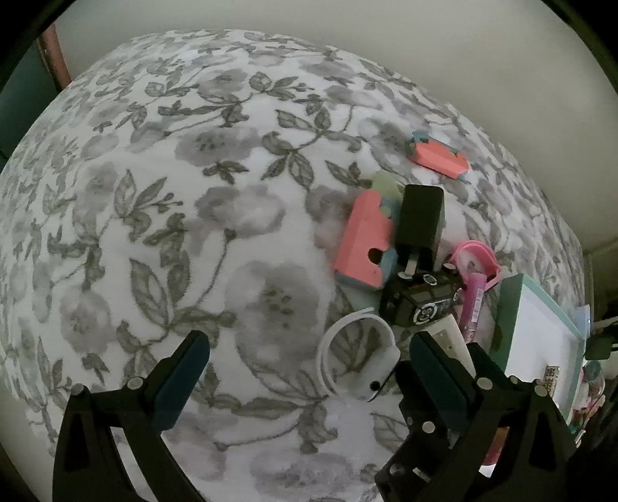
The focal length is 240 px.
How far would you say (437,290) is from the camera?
139mm

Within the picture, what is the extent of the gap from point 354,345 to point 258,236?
0.101 meters

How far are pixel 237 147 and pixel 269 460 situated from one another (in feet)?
0.809

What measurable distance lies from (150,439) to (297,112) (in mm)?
261

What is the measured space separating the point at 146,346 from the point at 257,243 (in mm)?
111

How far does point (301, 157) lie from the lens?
186 mm

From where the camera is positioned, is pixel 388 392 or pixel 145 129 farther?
pixel 145 129

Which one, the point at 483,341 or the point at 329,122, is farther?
the point at 329,122

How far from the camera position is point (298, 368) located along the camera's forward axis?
0.145m

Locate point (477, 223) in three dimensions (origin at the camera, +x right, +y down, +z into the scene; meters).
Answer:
(0.176, -0.044, 0.198)

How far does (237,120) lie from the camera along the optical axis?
190mm

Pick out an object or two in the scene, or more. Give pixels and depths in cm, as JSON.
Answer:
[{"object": "floral bedspread", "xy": [174, 216], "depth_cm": 15.8}]

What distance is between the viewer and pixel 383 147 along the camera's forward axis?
0.205m

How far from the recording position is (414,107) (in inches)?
9.37

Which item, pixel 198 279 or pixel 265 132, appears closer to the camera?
pixel 198 279

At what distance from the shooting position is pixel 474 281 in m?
0.153

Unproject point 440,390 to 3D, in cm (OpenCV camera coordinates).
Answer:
(5.3, 5.0, 7.5)

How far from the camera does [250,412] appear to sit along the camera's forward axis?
13.3 centimetres
